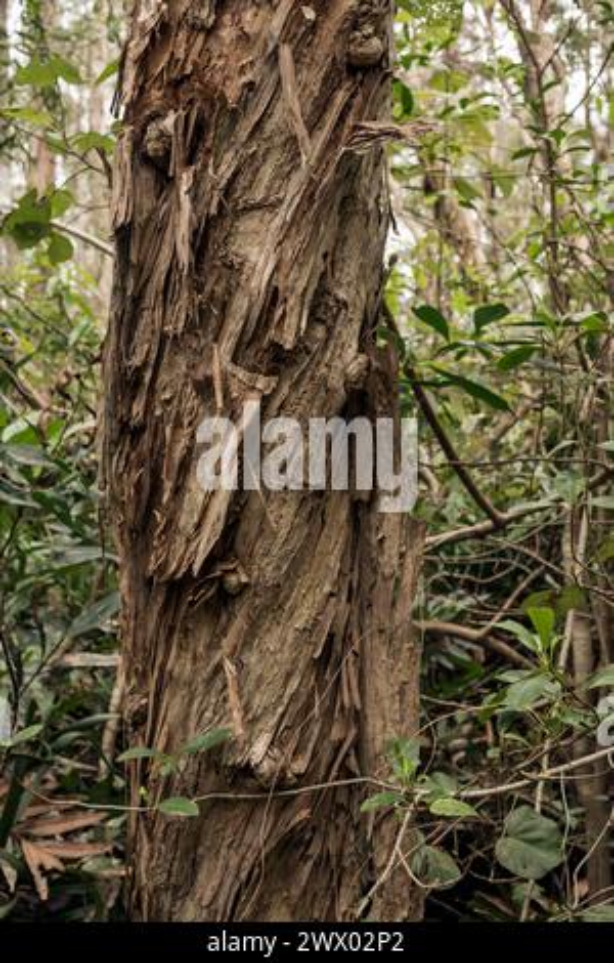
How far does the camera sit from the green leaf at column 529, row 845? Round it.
Depth: 1.9 metres.

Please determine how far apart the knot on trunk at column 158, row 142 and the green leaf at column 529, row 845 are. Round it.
Somewhere around 0.9 metres.

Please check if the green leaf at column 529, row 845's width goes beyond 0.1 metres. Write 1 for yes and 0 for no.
0

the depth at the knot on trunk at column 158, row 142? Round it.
It's 1.9 metres away.

